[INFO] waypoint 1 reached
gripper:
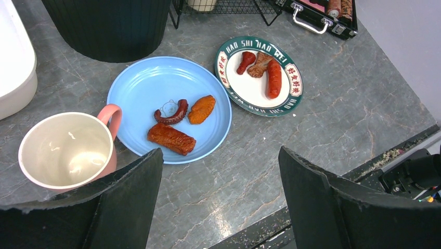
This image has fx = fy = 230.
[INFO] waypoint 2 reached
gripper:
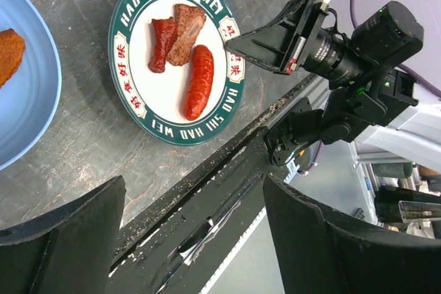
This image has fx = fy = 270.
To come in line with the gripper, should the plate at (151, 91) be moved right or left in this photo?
Right

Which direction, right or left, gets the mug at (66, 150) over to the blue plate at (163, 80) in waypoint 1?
Right

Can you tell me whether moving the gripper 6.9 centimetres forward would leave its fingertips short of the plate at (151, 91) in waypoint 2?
Yes

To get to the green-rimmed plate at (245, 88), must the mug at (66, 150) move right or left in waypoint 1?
Right

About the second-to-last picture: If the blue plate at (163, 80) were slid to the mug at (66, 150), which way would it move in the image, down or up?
Down

